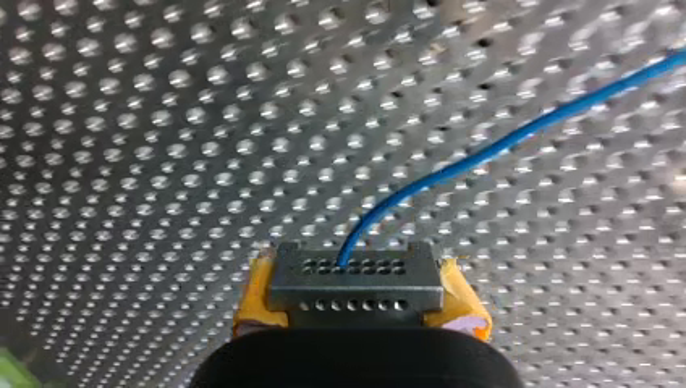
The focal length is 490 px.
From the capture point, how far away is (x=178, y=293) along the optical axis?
0.349 metres

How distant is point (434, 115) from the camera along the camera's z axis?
22.8 centimetres

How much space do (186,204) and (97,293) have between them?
0.138 meters

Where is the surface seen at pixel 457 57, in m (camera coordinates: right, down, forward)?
(0.048, -0.064, 0.209)

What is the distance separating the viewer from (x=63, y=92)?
0.828 ft

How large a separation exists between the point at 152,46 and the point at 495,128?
16.4 centimetres

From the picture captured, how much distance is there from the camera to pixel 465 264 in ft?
0.939

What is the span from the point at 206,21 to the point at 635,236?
236mm

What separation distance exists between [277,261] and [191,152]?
160 millimetres

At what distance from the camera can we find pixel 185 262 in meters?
0.325

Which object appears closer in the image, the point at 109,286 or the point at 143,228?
the point at 143,228

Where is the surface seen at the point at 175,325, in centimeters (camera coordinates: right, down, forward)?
(-13.0, 9.1, 37.6)

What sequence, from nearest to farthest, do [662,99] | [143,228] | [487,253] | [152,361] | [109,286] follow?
[662,99] → [487,253] → [143,228] → [109,286] → [152,361]

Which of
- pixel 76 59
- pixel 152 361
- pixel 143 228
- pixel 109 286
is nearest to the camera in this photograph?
pixel 76 59

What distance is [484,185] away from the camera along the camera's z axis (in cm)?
24.8

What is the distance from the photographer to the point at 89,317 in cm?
38.8

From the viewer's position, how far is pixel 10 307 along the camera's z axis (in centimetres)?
39.7

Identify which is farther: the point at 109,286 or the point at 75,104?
the point at 109,286

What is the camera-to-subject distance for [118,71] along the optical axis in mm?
239

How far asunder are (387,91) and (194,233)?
15.8 cm

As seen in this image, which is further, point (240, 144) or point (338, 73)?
point (240, 144)

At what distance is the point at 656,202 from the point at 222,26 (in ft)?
0.728

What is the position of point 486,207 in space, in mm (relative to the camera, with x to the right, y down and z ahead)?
(75, 0, 257)
